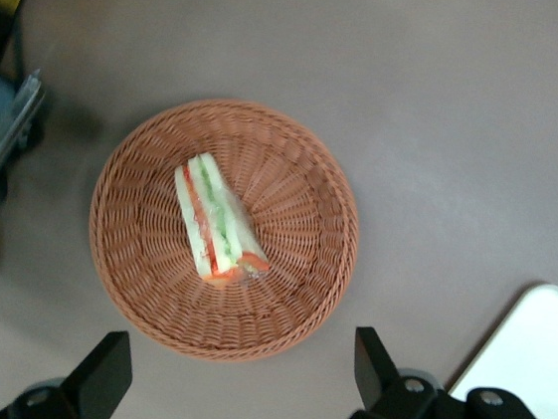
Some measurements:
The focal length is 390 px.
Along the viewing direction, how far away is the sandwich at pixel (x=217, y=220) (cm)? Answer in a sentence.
Relative to the camera, the sandwich at pixel (x=217, y=220) sits at a depth of 38.5 cm.
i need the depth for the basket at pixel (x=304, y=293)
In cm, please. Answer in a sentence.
The distance between the lens and the basket at pixel (x=304, y=293) is 47.4 cm.
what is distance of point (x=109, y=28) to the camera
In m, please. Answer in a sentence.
In camera coordinates, point (x=109, y=28) has a depth of 0.449 m.
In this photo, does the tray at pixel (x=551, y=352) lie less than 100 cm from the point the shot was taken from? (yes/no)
Yes
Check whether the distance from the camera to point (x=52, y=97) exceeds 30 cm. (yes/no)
Yes
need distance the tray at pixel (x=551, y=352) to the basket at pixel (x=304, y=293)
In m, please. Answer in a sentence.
The tray at pixel (x=551, y=352) and the basket at pixel (x=304, y=293) are 0.335 m apart.
